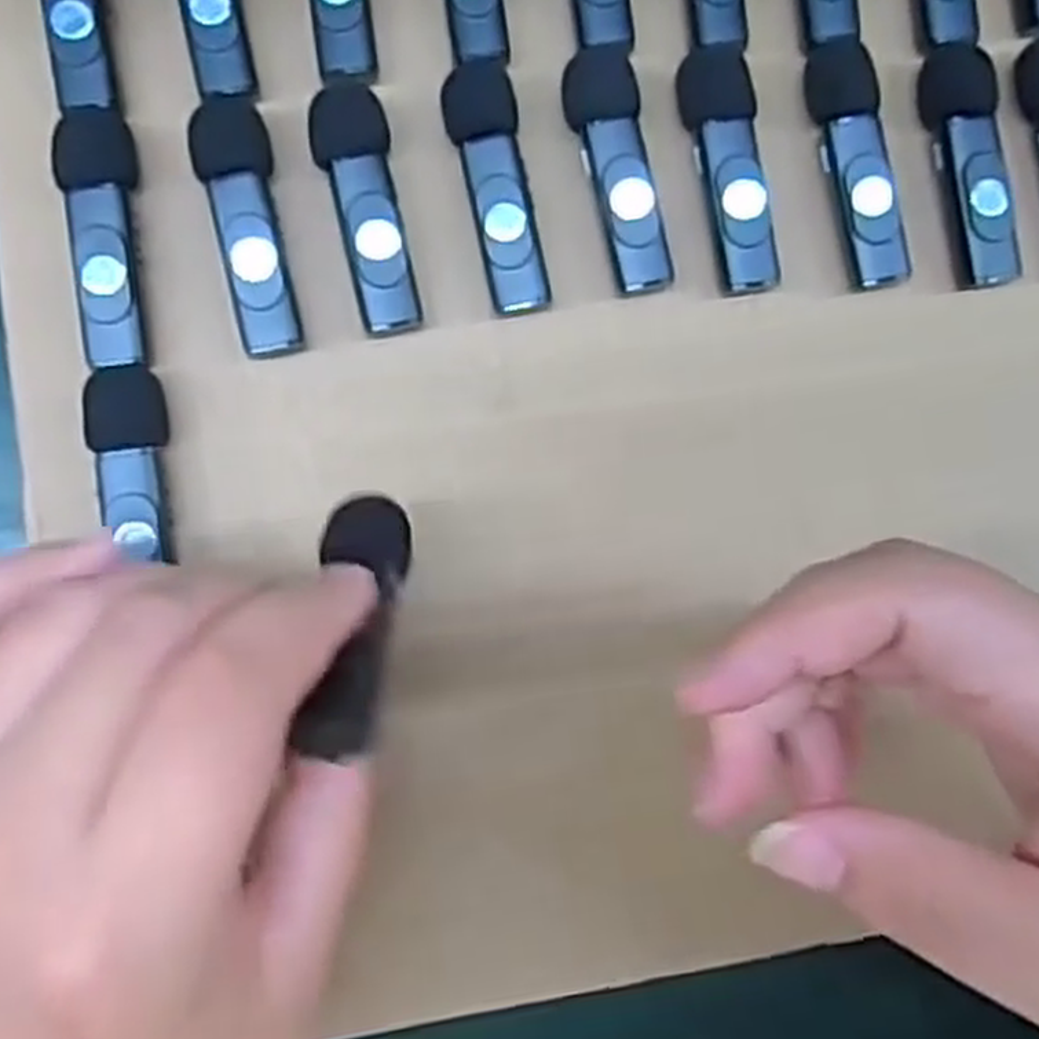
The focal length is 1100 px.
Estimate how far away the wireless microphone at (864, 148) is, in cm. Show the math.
Edges: (833, 40), (882, 288)
Actual size across the view ≈ 6.7 cm
Size in the image = √((882 − 833)² + (288 − 40)²) = 253 px
Distance from the camera = focal length × actual size / size in the image = 1100 × 6.7 / 253 = 29.1 cm
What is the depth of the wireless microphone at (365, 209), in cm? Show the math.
Edges: (339, 80), (389, 336)
Actual size across the view ≈ 6.7 cm
Size in the image = √((389 − 339)² + (336 − 80)²) = 261 px
Distance from the camera = focal length × actual size / size in the image = 1100 × 6.7 / 261 = 28.2 cm
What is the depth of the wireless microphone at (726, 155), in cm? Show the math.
Edges: (706, 47), (755, 293)
Actual size across the view ≈ 6.7 cm
Size in the image = √((755 − 706)² + (293 − 47)²) = 251 px
Distance from the camera = focal length × actual size / size in the image = 1100 × 6.7 / 251 = 29.4 cm
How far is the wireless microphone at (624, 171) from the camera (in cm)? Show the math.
Edges: (591, 47), (638, 294)
Actual size across the view ≈ 6.6 cm
Size in the image = √((638 − 591)² + (294 − 47)²) = 251 px
Distance from the camera = focal length × actual size / size in the image = 1100 × 6.6 / 251 = 28.9 cm
